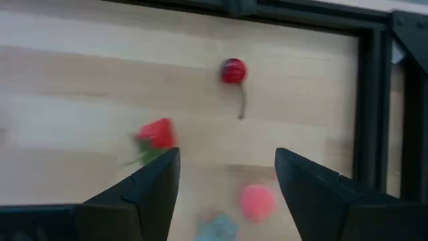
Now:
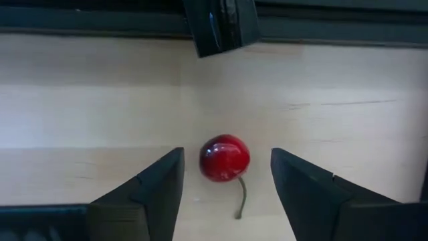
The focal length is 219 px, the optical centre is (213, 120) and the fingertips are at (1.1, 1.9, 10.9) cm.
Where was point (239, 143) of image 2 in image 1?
[244, 63]
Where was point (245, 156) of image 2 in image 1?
[245, 71]
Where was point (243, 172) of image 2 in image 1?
[243, 79]
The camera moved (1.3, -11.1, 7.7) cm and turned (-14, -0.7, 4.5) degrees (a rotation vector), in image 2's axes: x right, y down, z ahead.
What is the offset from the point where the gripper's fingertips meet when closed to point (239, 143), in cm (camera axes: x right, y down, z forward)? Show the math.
In image 1: (244, 63)
Lens distortion: small
With the camera's turn undone = (244, 63) rotated by (14, 0.7, -4.5) degrees = (243, -2)
Parallax in y = -2 - 143 = -145 px
Pixels from centre = -2 - 120 = -122 px
Depth = (focal length * move down - pixels from centre * move ahead) / parallax = (219 * (-11.1) - (-122) * 7.7) / (-145) = (-2430.9 - (-939.4)) / (-145) = -1491.5 / (-145) = 10.3 cm
Right of the camera = (x - centre x) * depth / focal length = (239 - 213) * 10.3 / 219 = 1.2 cm
Down from the camera = (y - centre y) * depth / focal length = (143 - 120) * 10.3 / 219 = 1.1 cm
From the fingertips = (right, down, depth) - fingertips = (1.2, 1.1, 10.3) - (1.1, 1.9, 10.9) = (0.1, -0.8, -0.6) cm
Between the fingers? yes
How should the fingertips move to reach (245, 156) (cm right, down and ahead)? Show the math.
In image 1: (245, 71)
Lens distortion: small
With the camera's turn undone = (245, 71) rotated by (14, 0.7, -4.5) degrees = (244, 7)
Parallax in y = 7 - 156 = -149 px
Pixels from centre = 7 - 120 = -113 px
Depth = (focal length * move down - pixels from centre * move ahead) / parallax = (219 * (-11.1) - (-113) * 7.7) / (-149) = (-2430.9 - (-870.1)) / (-149) = -1560.8 / (-149) = 10.5 cm
Right of the camera = (x - centre x) * depth / focal length = (245 - 213) * 10.5 / 219 = 1.5 cm
Down from the camera = (y - centre y) * depth / focal length = (156 - 120) * 10.5 / 219 = 1.7 cm
From the fingertips = (right, down, depth) - fingertips = (1.5, 1.7, 10.5) - (1.1, 1.9, 10.9) = (0.4, -0.2, -0.4) cm
Between the fingers? yes
